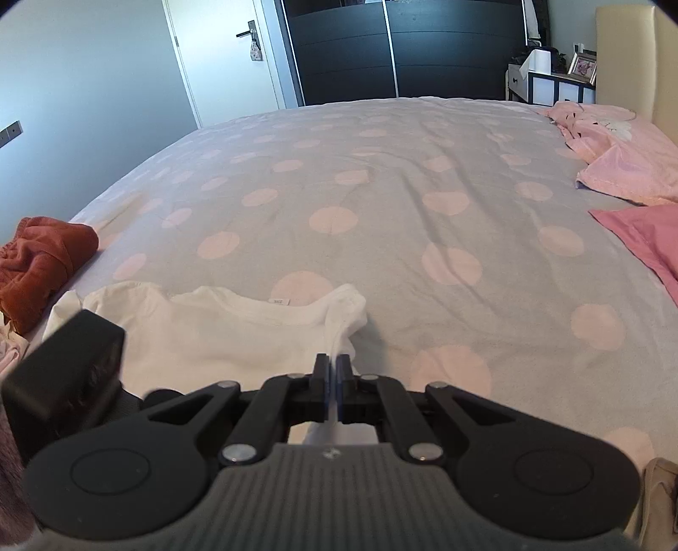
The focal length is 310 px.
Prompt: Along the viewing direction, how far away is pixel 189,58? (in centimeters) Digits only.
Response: 196.9

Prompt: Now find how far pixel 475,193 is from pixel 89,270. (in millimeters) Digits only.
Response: 731

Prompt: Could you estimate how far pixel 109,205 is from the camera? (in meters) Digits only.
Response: 0.797

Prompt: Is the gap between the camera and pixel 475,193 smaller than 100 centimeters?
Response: Yes.

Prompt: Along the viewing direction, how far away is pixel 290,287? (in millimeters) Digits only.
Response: 368

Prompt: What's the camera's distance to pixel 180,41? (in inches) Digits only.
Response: 73.2

